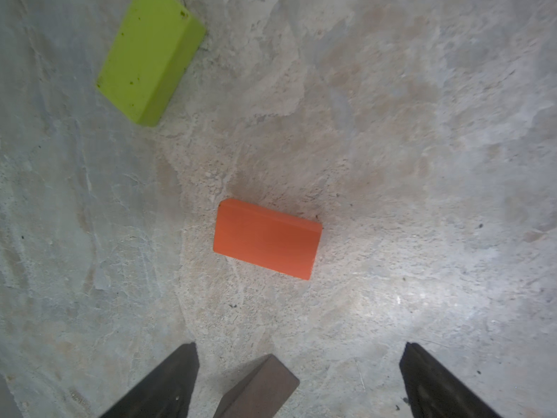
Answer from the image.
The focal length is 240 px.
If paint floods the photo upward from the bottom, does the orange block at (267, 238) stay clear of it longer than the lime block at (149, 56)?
no
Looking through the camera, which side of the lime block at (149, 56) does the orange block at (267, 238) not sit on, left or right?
left
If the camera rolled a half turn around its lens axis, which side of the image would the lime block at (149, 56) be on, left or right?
right
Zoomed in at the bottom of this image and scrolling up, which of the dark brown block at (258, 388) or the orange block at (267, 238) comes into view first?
the dark brown block
